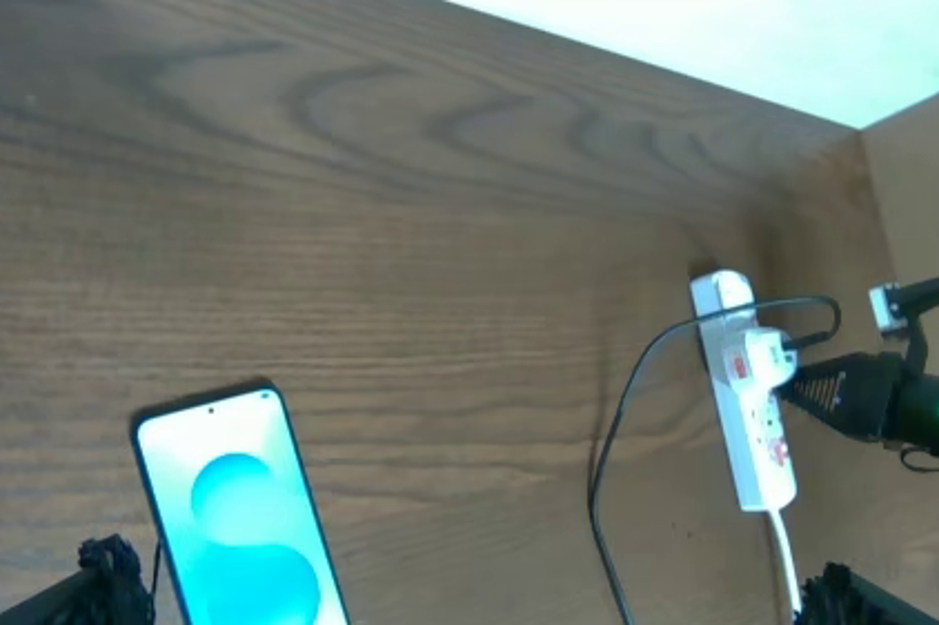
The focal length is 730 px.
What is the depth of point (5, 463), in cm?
30.5
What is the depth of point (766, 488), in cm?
59.6
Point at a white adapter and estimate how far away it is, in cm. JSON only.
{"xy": [748, 356], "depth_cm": 57.4}
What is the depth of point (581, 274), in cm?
55.1
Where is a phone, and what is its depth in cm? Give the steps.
Pixel: (214, 441)
Opposite edges: (174, 580), (324, 536)
Apparent size = sqrt((324 - 174)**2 + (580 - 536)**2) = 156 px
Real size ~ 7.3 cm
Depth = focal length * real size / apparent size = 730 * 7.3 / 156 = 34.2 cm
